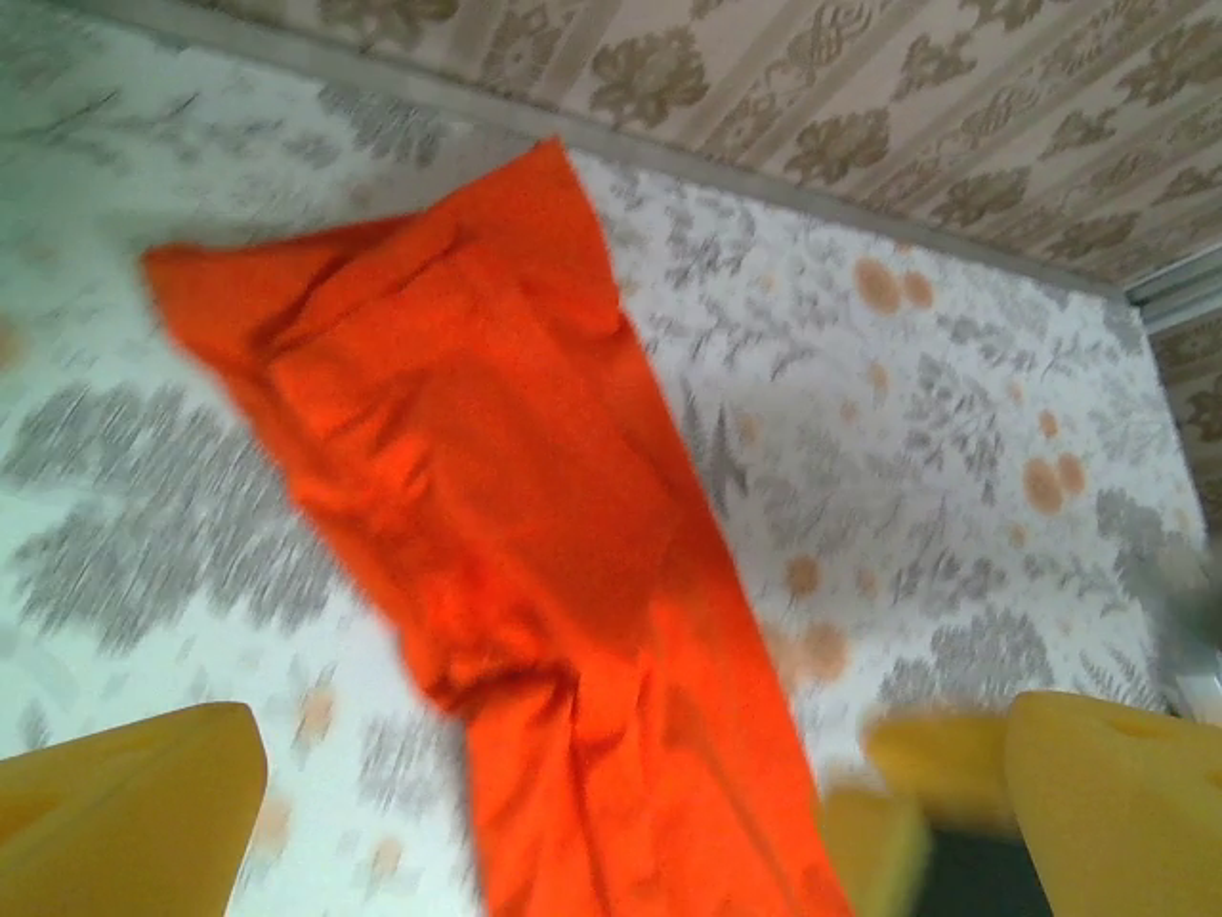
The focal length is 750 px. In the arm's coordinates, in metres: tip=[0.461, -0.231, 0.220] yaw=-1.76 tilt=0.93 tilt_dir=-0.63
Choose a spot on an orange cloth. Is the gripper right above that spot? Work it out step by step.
Orange cloth: pixel (440, 367)
Spot straight below the gripper: (342, 739)
Offset right in the picture ≈ 0.019 m
Offset up in the picture ≈ 0.142 m
Picture right, in the arm's axes = (cos(yaw), sin(yaw)) = (cos(-1.76), sin(-1.76)) = (-0.188, -0.982)
Picture up, in the arm's axes = (-sin(yaw), cos(yaw)) = (0.982, -0.188)
Move = offset right × picture right + offset up × picture up = 0.019 × (-0.188, -0.982) + 0.142 × (0.982, -0.188) = (0.136, -0.045) m
Goal = tip + move = (0.461, -0.231) + (0.136, -0.045) = (0.597, -0.276) m
Length of the move = √(0.136² + (-0.045)²) = 0.143 m
Lined up (within 0.02 m)? 0.143 ≥ 0.02, so no
